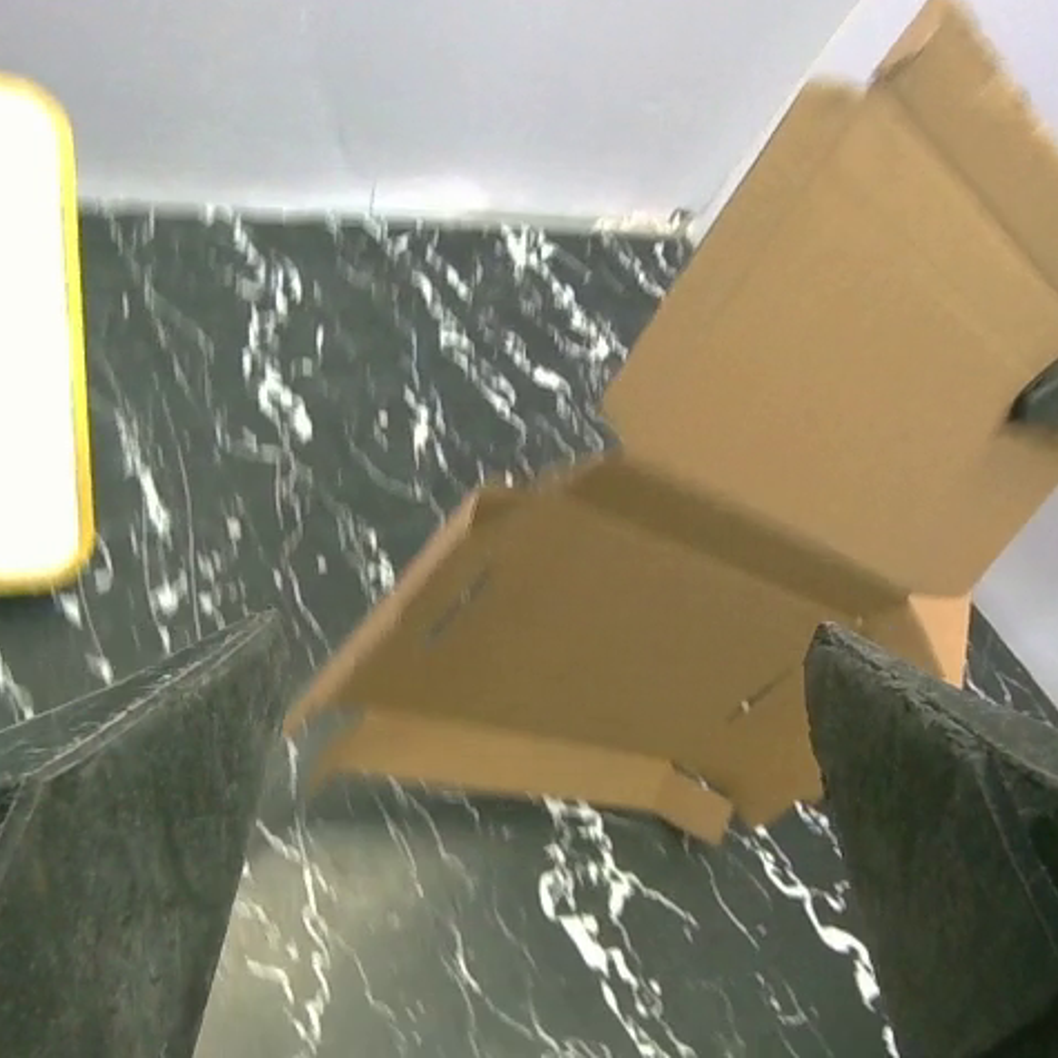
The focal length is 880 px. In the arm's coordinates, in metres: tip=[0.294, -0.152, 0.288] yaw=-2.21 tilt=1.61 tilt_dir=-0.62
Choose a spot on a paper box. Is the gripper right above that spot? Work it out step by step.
Paper box: pixel (747, 546)
Spot straight below the gripper: (202, 1008)
Offset right in the image: about 0.135 m
Offset up in the image: about 0.144 m
Image right, in the arm's axes = (cos(yaw), sin(yaw)) = (cos(-2.21), sin(-2.21)) = (-0.597, -0.803)
Image up, in the arm's axes = (-sin(yaw), cos(yaw)) = (0.803, -0.597)
Move = offset right * image right + offset up * image up = 0.135 * (-0.597, -0.803) + 0.144 * (0.803, -0.597) = (0.035, -0.194) m
Target = tip + move = (0.294, -0.152) + (0.035, -0.194) = (0.329, -0.346) m
Length of the move = sqrt(0.035^2 + (-0.194)^2) = 0.197 m
Lined up (within 0.02 m)? 0.197 >= 0.02, so no
